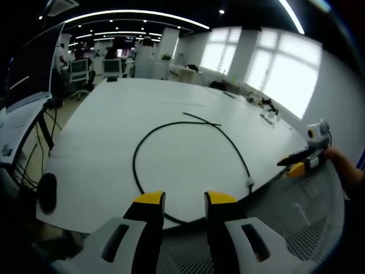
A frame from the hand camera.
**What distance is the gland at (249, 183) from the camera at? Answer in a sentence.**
The z-distance from the camera to the gland at (249, 183) is 29.7 centimeters.

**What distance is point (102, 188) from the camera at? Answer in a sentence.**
The z-distance from the camera to point (102, 188) is 20.1 centimeters.

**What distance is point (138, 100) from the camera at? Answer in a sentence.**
The z-distance from the camera to point (138, 100) is 58.3 centimeters.

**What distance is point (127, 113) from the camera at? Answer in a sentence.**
The z-distance from the camera to point (127, 113) is 45.7 centimeters.

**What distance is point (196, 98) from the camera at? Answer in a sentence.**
The z-distance from the camera to point (196, 98) is 82.1 centimeters.

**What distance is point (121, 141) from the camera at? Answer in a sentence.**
The z-distance from the camera to point (121, 141) is 32.8 centimeters.

